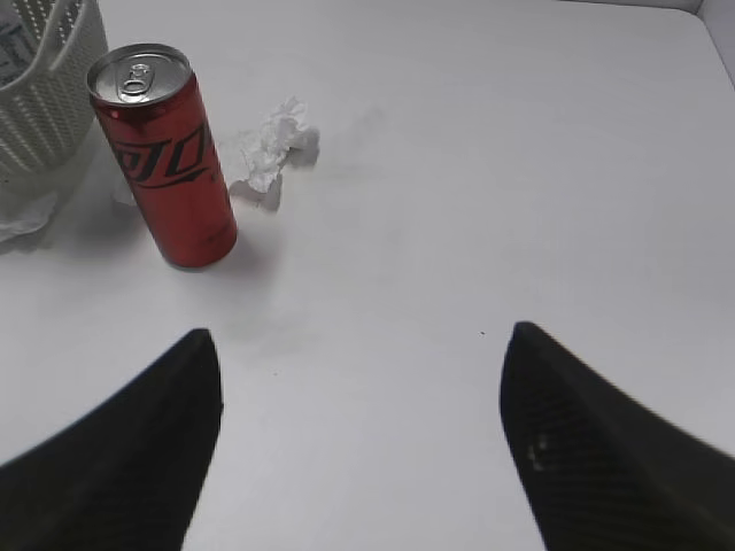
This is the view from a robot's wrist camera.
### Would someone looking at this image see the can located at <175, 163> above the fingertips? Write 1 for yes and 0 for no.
1.

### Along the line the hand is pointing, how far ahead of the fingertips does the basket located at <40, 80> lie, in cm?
Approx. 26.8 centimeters.

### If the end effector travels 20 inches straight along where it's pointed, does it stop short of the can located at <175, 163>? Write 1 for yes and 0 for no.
0

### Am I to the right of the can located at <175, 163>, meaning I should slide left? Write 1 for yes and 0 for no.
1

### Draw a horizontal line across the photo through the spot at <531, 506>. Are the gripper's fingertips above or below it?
Above.

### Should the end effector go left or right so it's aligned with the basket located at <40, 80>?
Left!

